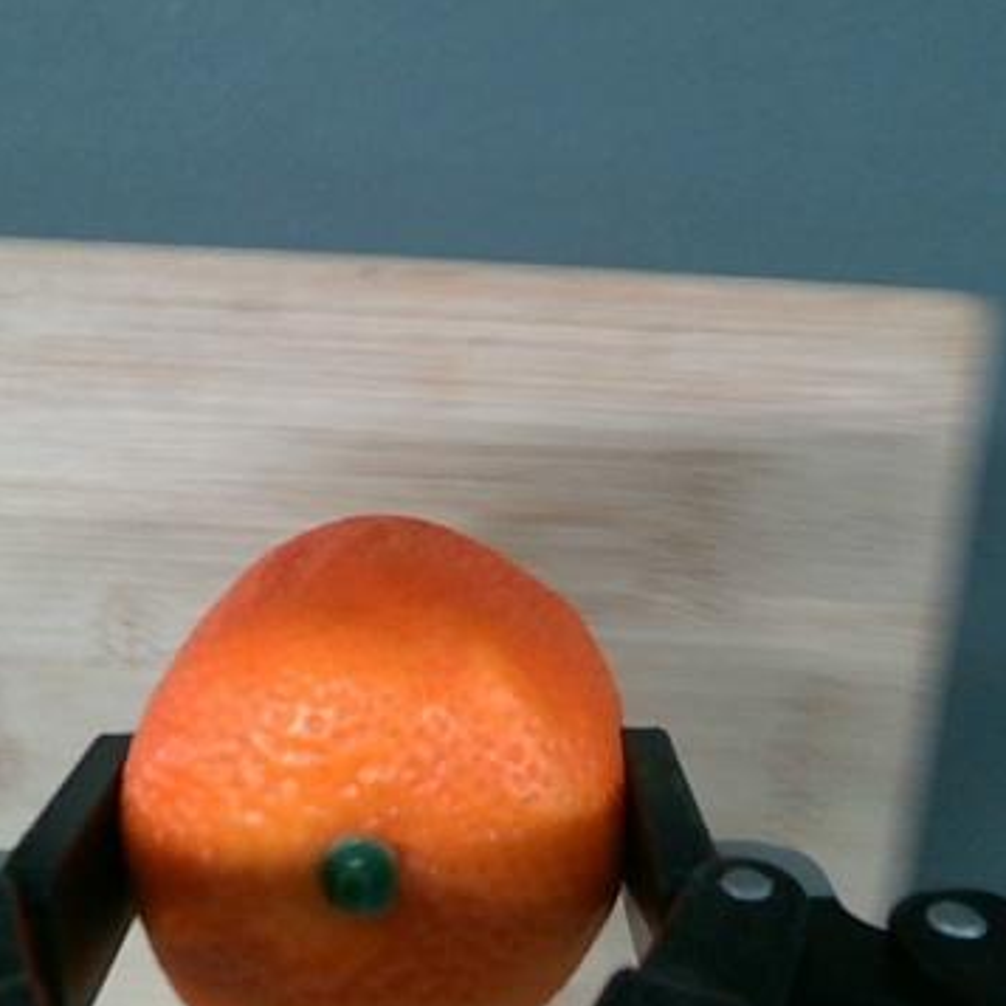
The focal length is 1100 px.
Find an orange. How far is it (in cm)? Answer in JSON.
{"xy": [373, 781], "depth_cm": 12.1}
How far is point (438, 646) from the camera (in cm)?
13.1
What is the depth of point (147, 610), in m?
0.241
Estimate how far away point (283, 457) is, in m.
0.233
